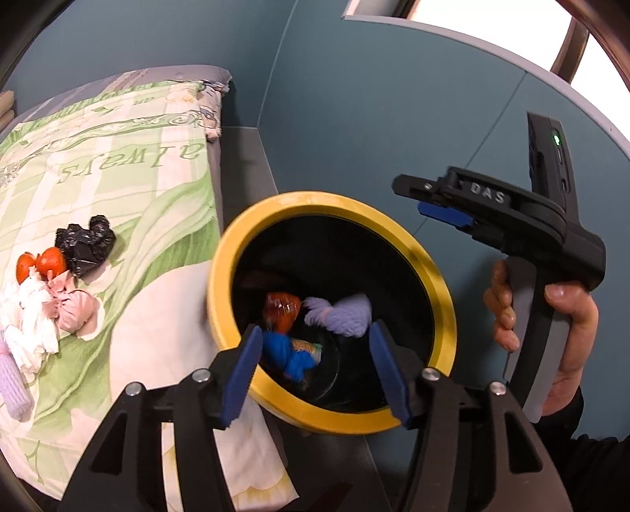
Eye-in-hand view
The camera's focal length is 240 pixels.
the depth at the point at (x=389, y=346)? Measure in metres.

About 0.099 metres

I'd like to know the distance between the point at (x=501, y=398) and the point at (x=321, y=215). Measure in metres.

About 0.281 metres

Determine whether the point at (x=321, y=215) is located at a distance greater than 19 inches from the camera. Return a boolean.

False

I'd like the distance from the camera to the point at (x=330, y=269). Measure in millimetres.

About 358 millimetres

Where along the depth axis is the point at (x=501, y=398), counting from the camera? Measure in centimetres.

About 5.8 centimetres

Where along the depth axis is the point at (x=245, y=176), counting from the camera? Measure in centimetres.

About 115.0 centimetres

